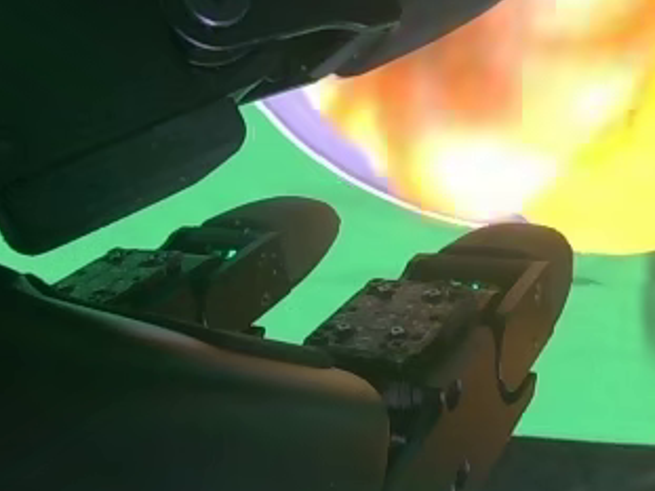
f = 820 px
Query: how far is the bread at <599, 108> from point <626, 270> in real life
Result: 20.4 cm
Query: Which one is closer up, point <626, 270> or the bread at <599, 108>?
Result: The bread at <599, 108>
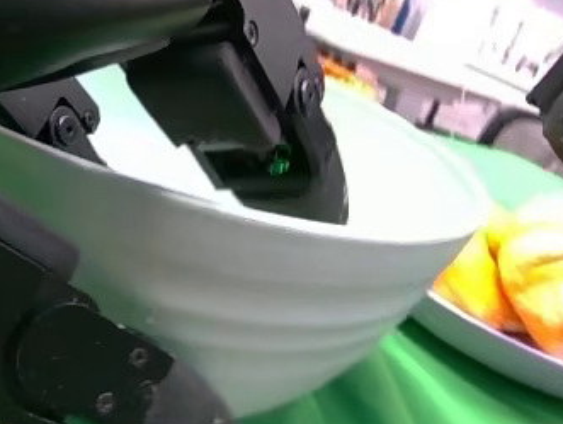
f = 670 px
Query: how far is point <142, 24> from point <516, 399> in real life
Result: 26.5 cm
Query: Which one is closer up, point <140, 22> or point <495, 38>?
Result: Point <140, 22>
